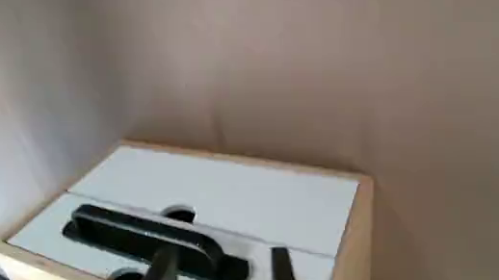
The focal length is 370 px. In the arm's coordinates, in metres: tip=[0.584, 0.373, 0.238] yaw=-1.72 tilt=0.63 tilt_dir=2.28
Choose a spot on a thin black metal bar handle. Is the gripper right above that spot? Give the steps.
Thin black metal bar handle: pixel (155, 230)
Going straight down, the gripper lands at: (349, 62)
Error right in the image ≈ -0.127 m
Error up in the image ≈ -0.130 m
Image right, in the arm's axes = (cos(yaw), sin(yaw)) = (cos(-1.72), sin(-1.72)) = (-0.149, -0.989)
Image up, in the arm's axes = (-sin(yaw), cos(yaw)) = (0.989, -0.149)
Move = error right · image right + error up · image up = -0.127 · (-0.149, -0.989) + (-0.130) · (0.989, -0.149) = (-0.110, 0.145) m
New position = tip + move = (0.584, 0.373) + (-0.110, 0.145) = (0.474, 0.518) m
Distance to move = √((-0.110)² + 0.145²) = 0.182 m
Lined up (within 0.02 m)? 0.182 ≥ 0.02, so no
